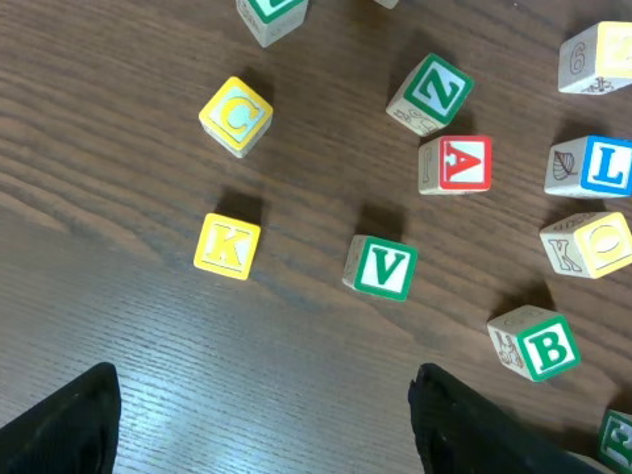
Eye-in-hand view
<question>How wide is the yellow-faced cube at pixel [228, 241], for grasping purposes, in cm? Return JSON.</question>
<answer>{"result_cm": 3.0}</answer>
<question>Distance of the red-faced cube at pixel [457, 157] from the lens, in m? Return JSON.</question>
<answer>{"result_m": 0.230}</answer>
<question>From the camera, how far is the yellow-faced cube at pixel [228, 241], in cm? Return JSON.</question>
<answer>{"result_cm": 22.7}</answer>
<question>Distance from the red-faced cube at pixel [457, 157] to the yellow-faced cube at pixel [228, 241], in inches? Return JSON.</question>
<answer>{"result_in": 5.2}</answer>
